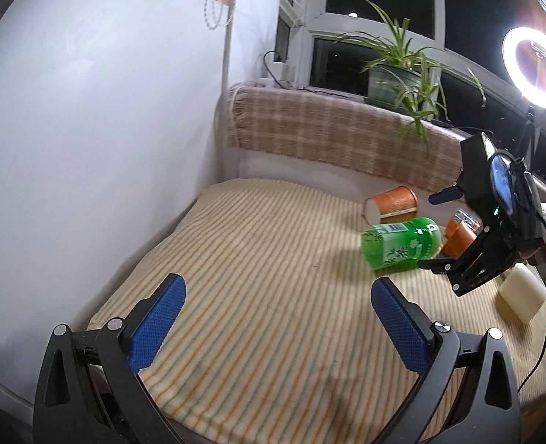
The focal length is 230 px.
the white wall at (93, 129) z distance from camera - 17.9 centimeters
the orange paper cup at (392, 204) compared to the striped cloth at (257, 275), nearer - the striped cloth
direct distance the striped cloth at (257, 275)–the orange paper cup at (392, 204) - 25.0 centimeters
closest to lens, the spot at pixel (403, 170) or the green bottle at (401, 246) - the green bottle at (401, 246)
farther item, the spot at pixel (309, 294) vs the checked cloth-covered ledge at (330, 136) - the checked cloth-covered ledge at (330, 136)
camera-to-spot at pixel (275, 374) distance - 16.5 centimeters
closest between the spot at pixel (330, 297) and the spot at pixel (259, 57) - the spot at pixel (330, 297)
